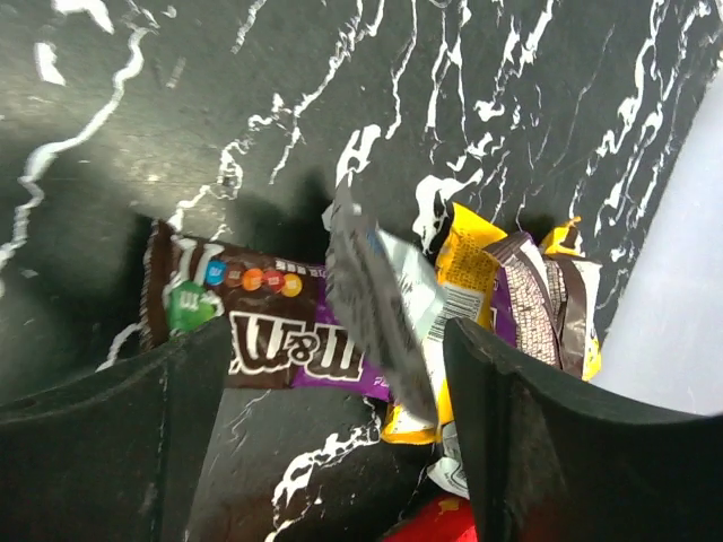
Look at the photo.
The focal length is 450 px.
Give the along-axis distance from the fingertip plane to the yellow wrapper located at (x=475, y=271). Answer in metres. 0.060 m
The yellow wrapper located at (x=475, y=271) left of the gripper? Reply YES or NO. NO
